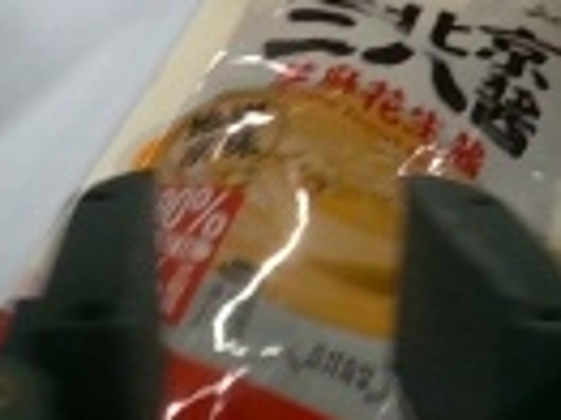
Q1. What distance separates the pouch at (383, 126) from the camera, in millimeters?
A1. 178

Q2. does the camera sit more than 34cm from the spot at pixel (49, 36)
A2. Nope.

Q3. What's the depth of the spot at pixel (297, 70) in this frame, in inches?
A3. 7.3

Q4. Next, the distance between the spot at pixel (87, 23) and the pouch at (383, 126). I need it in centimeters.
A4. 7.6

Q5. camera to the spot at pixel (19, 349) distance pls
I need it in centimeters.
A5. 8.0

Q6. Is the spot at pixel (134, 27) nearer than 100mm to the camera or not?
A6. Nope.

